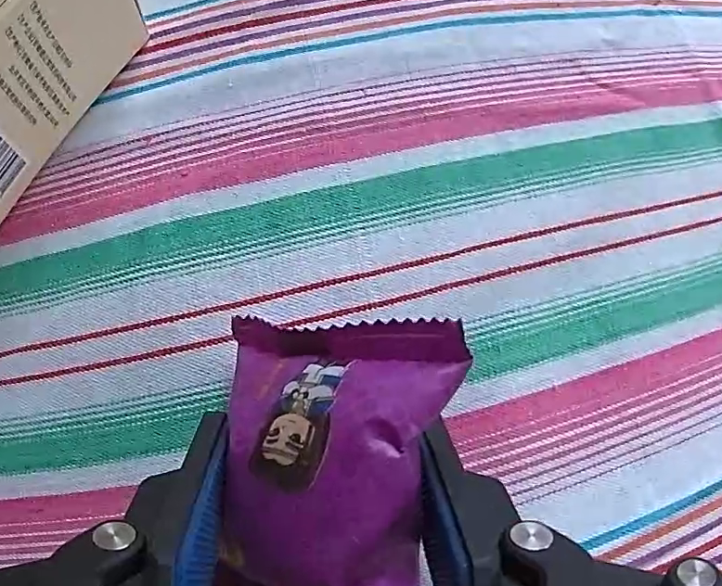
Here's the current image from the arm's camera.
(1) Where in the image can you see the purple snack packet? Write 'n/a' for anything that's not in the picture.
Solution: <332, 462>
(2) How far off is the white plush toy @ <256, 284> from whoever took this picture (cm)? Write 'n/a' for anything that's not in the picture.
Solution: n/a
